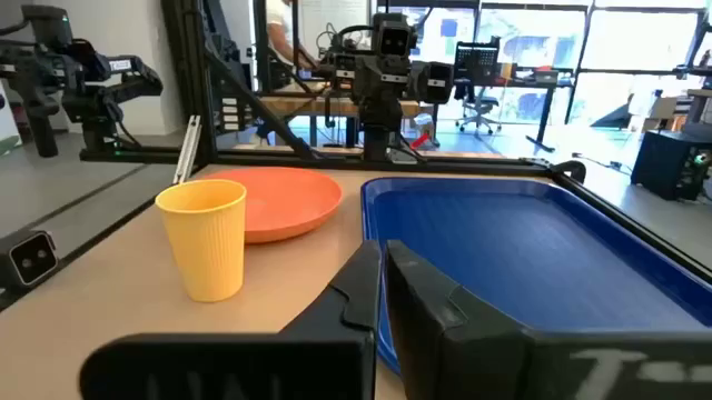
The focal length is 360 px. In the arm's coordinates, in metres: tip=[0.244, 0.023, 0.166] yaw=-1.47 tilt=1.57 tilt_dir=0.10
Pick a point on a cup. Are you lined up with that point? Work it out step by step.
Cup: at (206, 253)
Spot straight below the gripper: below the image
Gap right in the image ~ -0.151 m
Gap up in the image ~ 0.208 m
Image right, in the arm's axes = (cos(yaw), sin(yaw)) = (cos(-1.47), sin(-1.47)) = (0.101, -0.995)
Image up, in the arm's axes = (-sin(yaw), cos(yaw)) = (0.995, 0.101)
Move = gap right * image right + gap up * image up = -0.151 * (0.101, -0.995) + 0.208 * (0.995, 0.101) = (0.192, 0.171) m
Target = tip + move = (0.244, 0.023) + (0.192, 0.171) = (0.436, 0.194) m
Distance to move = sqrt(0.192**2 + 0.171**2) = 0.257 m
Lined up (within 0.02 m)? 0.257 >= 0.02, so no
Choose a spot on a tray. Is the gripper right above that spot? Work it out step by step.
Tray: at (530, 248)
Spot straight below the gripper: below the image
Gap right in the image ~ 0.233 m
Gap up in the image ~ 0.341 m
Image right, in the arm's axes = (cos(yaw), sin(yaw)) = (cos(-1.47), sin(-1.47)) = (0.101, -0.995)
Image up, in the arm's axes = (-sin(yaw), cos(yaw)) = (0.995, 0.101)
Move = gap right * image right + gap up * image up = 0.233 * (0.101, -0.995) + 0.341 * (0.995, 0.101) = (0.363, -0.197) m
Target = tip + move = (0.244, 0.023) + (0.363, -0.197) = (0.607, -0.174) m
Distance to move = sqrt(0.363**2 + (-0.197)**2) = 0.413 m
Lined up (within 0.02 m)? 0.413 >= 0.02, so no
